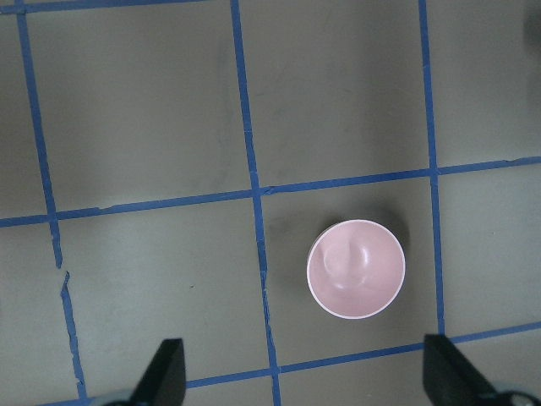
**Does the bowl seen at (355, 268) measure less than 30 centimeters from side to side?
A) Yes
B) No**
A) Yes

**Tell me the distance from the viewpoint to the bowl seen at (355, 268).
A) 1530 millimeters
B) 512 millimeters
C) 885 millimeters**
B) 512 millimeters

